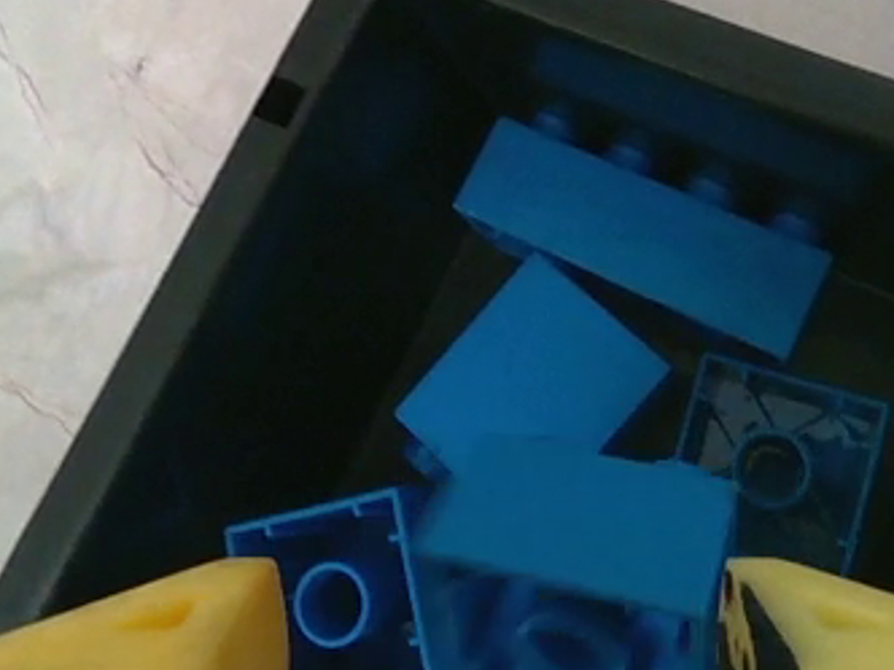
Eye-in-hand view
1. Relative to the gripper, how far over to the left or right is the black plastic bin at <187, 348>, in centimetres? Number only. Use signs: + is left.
4.4
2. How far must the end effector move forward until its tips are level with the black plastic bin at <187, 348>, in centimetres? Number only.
5.9
